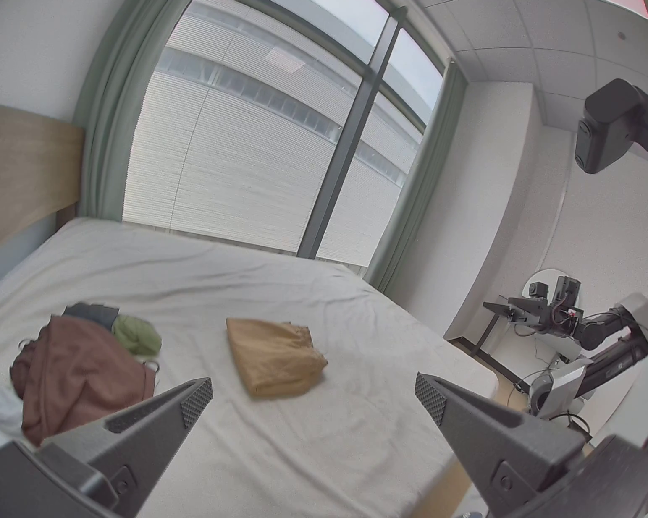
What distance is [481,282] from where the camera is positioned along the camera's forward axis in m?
1.926

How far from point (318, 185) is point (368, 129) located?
655 mm

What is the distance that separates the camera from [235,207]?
4.574 feet

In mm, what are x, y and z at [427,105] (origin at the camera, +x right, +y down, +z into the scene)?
(1104, -1616, 1928)

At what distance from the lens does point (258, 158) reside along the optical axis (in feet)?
4.466

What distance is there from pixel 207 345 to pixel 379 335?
0.710m

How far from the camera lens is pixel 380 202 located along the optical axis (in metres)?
2.023

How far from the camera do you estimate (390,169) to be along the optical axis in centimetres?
194.9

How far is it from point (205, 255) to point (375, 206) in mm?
1543

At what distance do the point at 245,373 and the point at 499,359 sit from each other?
113.89 inches

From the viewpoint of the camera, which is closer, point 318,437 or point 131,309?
point 318,437

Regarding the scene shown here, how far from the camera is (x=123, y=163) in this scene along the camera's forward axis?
2.672 feet

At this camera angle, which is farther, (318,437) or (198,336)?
(198,336)

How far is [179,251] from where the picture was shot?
0.916 m

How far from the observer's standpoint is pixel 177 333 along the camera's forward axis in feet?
1.541

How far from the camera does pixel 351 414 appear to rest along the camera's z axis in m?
0.458

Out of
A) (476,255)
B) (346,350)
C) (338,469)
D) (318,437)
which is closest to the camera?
(338,469)

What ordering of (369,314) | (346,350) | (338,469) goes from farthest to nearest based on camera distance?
(369,314) → (346,350) → (338,469)

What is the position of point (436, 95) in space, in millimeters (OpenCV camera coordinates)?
(1254, -1789, 1933)

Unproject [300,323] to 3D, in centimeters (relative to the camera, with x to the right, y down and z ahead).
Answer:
(-8.4, 23.5, 76.7)

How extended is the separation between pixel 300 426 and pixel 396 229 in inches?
77.01

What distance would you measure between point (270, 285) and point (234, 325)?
1.397 feet

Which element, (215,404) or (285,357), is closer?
(215,404)
